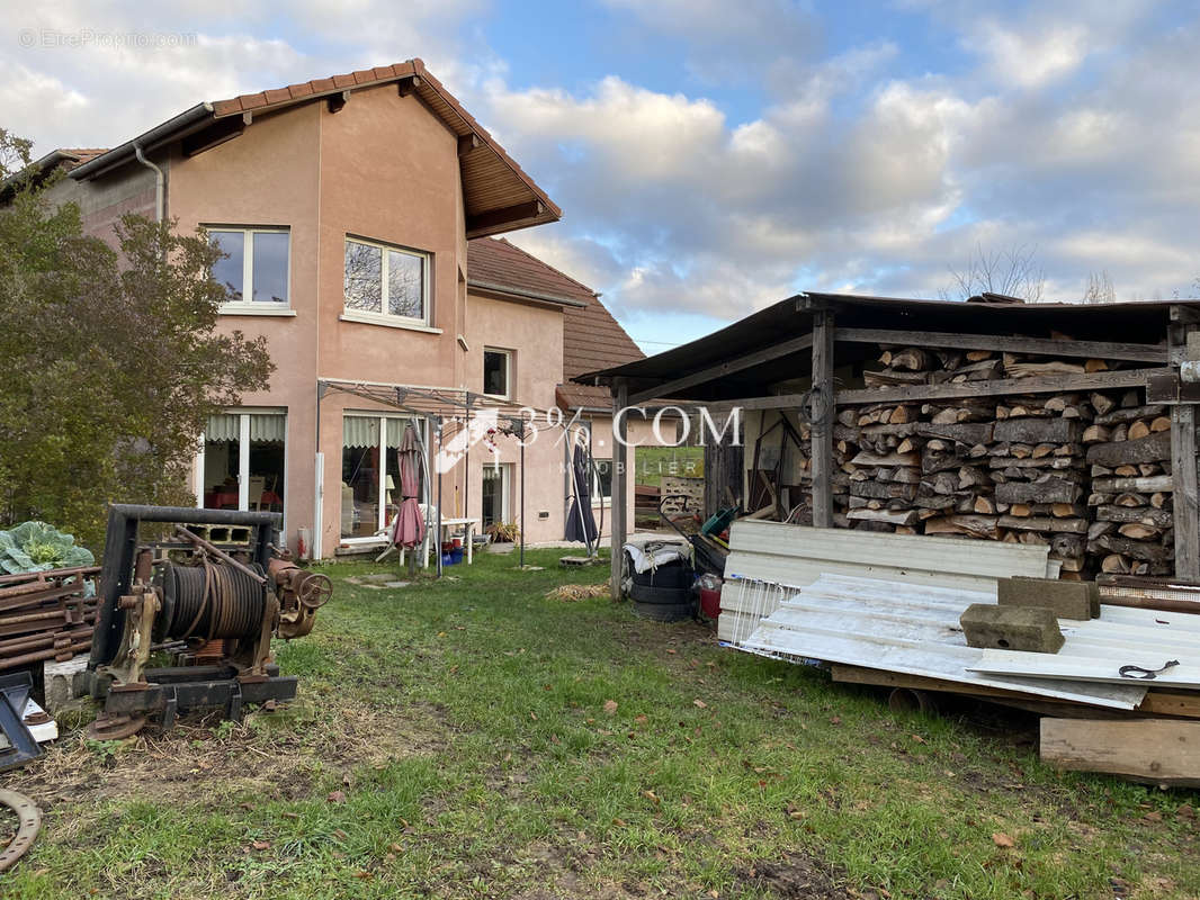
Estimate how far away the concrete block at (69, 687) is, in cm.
486.3
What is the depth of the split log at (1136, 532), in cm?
568.4
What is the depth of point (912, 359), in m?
7.008
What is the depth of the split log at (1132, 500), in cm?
570.7
